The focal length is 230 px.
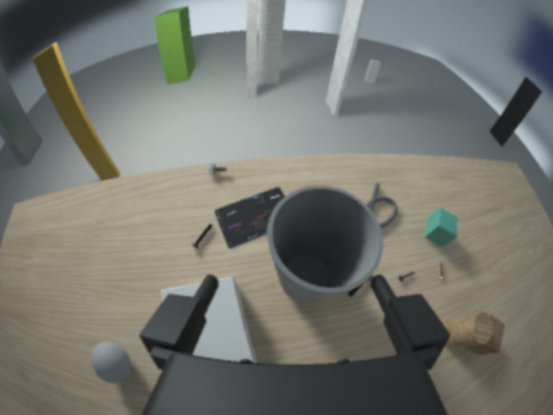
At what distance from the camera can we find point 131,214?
0.841 feet

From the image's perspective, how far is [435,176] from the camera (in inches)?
12.38

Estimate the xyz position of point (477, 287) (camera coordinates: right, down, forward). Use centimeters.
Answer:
(27.0, 10.7, 20.9)

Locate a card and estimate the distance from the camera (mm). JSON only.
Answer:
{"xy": [248, 217], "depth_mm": 259}

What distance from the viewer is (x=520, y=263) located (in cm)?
22.3

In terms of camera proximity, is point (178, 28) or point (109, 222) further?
point (178, 28)

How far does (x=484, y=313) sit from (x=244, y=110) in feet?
6.08

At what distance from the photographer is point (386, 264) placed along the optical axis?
232 mm

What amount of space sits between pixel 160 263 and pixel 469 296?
38.2 cm

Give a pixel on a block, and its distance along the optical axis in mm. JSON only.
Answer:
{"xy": [494, 340], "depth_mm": 137}

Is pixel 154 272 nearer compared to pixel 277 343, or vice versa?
pixel 277 343

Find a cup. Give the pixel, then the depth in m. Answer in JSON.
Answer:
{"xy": [323, 242], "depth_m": 0.208}

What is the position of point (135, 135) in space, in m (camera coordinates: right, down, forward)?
(-1.139, -0.577, 1.543)

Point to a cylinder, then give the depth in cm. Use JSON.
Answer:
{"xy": [469, 331], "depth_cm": 14.0}

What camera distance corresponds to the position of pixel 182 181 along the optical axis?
11.29 inches

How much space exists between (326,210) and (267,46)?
2.03 meters

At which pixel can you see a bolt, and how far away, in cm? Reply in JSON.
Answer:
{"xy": [201, 237], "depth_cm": 23.8}

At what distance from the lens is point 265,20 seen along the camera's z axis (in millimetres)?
1435

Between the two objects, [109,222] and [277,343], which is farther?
[109,222]

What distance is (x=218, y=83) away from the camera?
6.481ft

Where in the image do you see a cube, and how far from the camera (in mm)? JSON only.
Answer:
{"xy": [441, 226], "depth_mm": 223}

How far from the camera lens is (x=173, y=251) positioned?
0.23 m

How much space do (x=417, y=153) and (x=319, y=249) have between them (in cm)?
176.7
